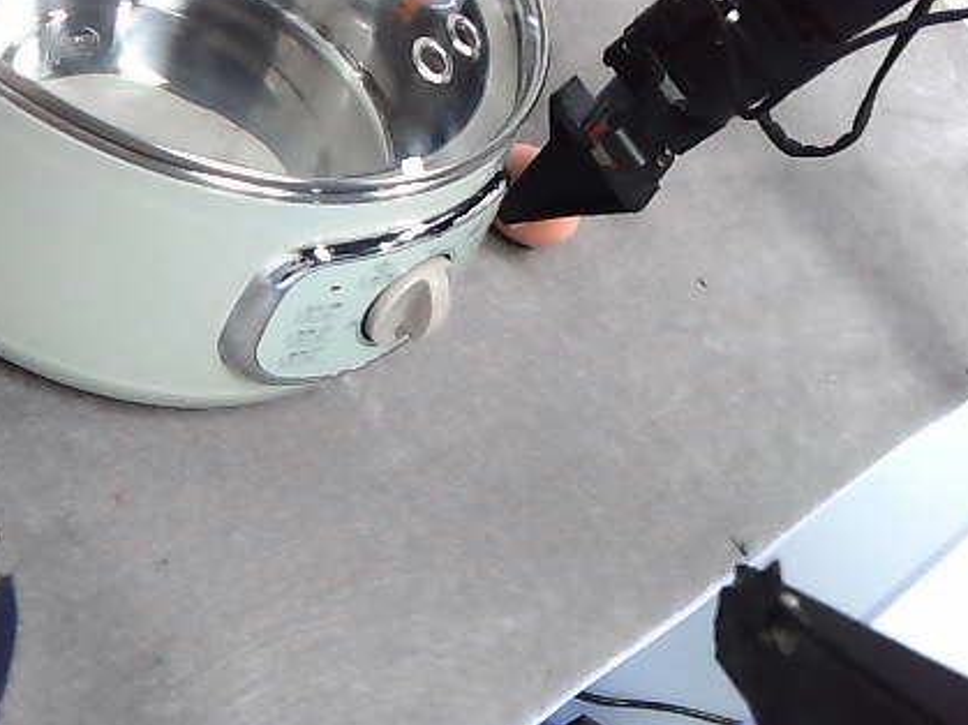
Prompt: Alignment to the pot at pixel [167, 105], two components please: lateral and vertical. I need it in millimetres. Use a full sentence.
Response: To line the gripper up with the pot at pixel [167, 105], it should move 93 mm left and 28 mm up.

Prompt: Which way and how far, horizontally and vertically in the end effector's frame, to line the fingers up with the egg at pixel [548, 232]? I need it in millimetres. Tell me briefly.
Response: The gripper should go 88 mm right and 36 mm down.

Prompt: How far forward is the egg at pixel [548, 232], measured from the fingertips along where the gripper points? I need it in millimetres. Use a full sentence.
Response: The remaining forward travel before the fingers are even with the egg at pixel [548, 232] is 406 mm.

